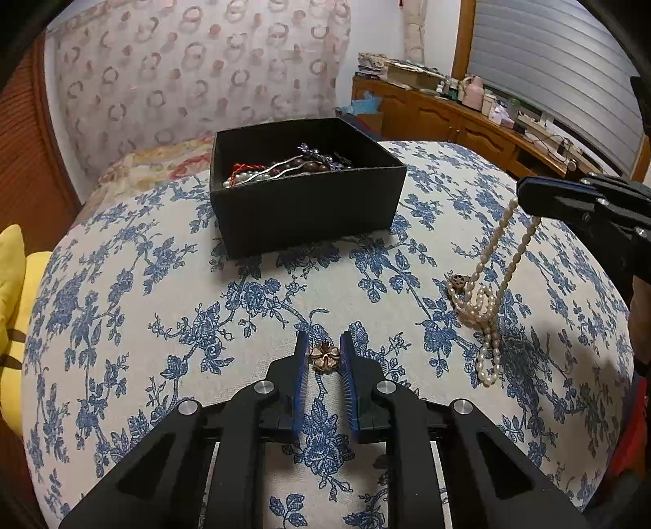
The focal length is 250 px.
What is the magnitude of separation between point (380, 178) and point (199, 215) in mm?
157

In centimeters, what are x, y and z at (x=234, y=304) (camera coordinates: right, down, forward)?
(-5.5, 1.6, 14.5)

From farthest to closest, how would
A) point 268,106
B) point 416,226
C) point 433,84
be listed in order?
point 268,106 → point 433,84 → point 416,226

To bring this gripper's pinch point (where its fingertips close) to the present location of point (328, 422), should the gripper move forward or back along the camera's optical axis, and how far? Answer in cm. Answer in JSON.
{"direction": "back", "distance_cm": 2.5}

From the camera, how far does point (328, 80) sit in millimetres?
1595

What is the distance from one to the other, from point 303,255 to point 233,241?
49 millimetres

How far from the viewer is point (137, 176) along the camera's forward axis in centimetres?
78.5

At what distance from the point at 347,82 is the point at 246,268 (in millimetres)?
2303

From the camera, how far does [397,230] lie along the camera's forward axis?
0.196 metres

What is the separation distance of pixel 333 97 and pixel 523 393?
2276 mm

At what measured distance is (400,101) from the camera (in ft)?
4.543

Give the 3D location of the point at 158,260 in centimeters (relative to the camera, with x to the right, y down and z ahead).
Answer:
(-13.0, -1.3, 16.4)

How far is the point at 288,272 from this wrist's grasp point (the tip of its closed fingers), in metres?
0.055

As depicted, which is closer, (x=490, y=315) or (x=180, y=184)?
(x=490, y=315)

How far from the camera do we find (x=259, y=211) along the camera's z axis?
0.143 metres

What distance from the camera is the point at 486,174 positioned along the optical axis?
0.305 meters

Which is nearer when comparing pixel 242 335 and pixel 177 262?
pixel 242 335

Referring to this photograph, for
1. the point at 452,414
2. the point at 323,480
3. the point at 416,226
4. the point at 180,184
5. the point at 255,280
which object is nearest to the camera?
the point at 452,414

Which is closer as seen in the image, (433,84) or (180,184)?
(180,184)

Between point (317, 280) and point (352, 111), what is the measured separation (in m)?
1.832

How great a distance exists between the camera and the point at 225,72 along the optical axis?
1.250m

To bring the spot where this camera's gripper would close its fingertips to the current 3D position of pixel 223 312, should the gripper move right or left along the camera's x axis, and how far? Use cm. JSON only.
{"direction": "left", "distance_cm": 6.1}

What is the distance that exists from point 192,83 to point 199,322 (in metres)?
1.969

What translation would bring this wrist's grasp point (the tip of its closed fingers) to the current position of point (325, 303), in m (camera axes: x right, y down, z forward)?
(0.001, -0.019, 0.018)

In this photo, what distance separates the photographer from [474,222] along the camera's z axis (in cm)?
21.4

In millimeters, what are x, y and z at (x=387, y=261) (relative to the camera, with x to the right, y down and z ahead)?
(44, -11, 174)

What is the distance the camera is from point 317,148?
239 mm
